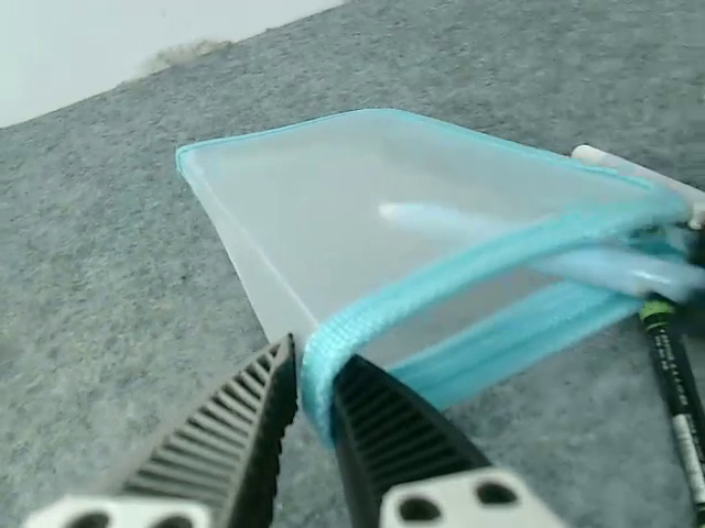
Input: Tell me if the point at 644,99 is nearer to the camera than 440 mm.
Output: Yes.
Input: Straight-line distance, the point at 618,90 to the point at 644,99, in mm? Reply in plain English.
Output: Around 13 mm, point to point.
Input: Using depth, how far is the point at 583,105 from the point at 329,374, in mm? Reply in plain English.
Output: Estimated: 214 mm.
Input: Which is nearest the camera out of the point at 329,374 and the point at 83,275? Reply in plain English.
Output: the point at 329,374
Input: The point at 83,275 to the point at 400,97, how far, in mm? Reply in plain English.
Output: Around 192 mm, point to point.
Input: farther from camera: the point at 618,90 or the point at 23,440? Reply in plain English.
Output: The point at 618,90 sits farther back.
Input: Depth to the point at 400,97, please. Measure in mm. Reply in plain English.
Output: 284 mm or so.
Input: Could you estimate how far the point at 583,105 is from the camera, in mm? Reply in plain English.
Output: Depth: 251 mm.
